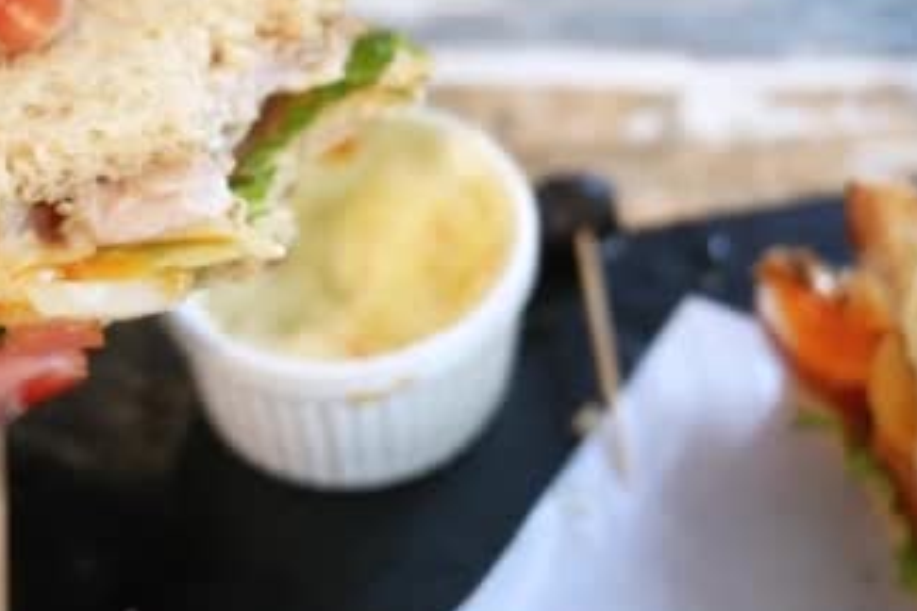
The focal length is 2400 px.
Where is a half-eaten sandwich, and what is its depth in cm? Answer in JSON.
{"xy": [86, 156], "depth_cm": 41.1}
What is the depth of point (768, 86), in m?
0.605
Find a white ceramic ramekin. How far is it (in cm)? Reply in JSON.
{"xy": [377, 388], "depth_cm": 47.5}
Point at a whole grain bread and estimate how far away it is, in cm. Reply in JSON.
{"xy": [77, 94], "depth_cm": 42.2}
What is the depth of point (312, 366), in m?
0.473
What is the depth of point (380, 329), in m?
0.484
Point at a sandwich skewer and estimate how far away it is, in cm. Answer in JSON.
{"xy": [584, 236], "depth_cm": 53.3}
